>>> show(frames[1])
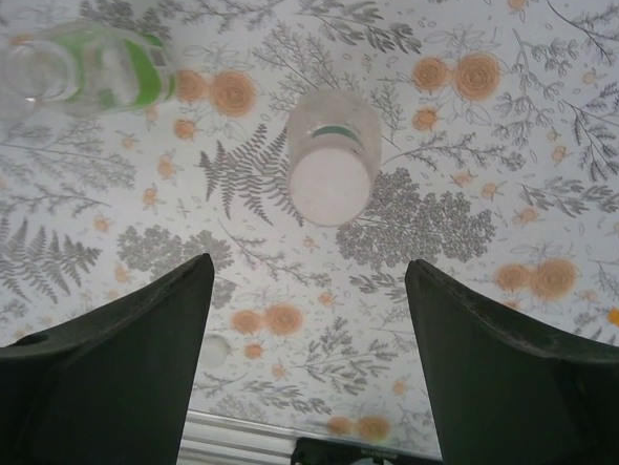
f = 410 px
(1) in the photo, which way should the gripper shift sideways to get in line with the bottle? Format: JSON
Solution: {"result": "right"}
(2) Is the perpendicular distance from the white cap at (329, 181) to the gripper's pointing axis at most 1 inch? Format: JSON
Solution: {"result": true}
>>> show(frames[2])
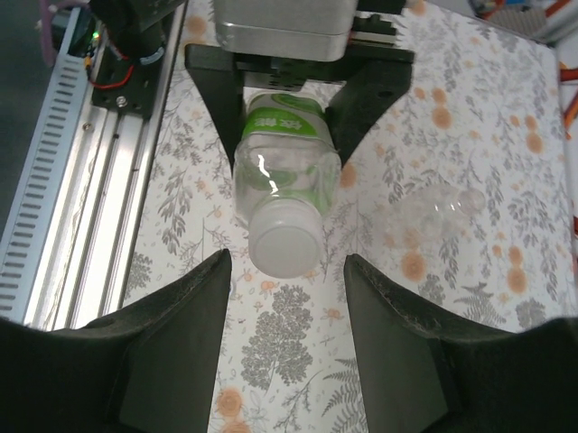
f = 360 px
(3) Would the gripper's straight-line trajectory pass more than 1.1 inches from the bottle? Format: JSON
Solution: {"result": false}
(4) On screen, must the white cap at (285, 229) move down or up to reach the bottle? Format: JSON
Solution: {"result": "up"}
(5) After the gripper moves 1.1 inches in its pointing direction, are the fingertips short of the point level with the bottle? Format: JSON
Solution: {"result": true}
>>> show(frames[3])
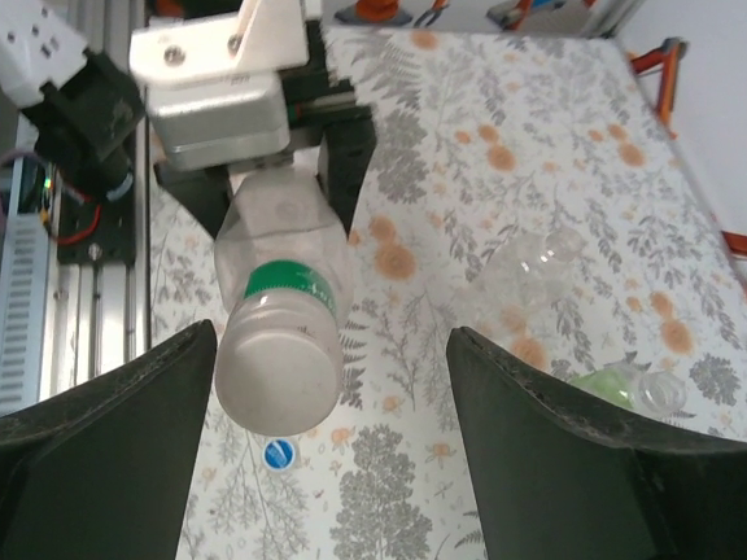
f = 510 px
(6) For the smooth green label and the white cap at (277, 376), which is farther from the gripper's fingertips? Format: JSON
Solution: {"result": "smooth green label"}
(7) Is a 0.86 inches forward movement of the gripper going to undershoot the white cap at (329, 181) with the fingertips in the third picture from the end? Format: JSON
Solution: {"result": true}
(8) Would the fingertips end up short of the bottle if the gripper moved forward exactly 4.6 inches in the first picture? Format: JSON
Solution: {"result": false}
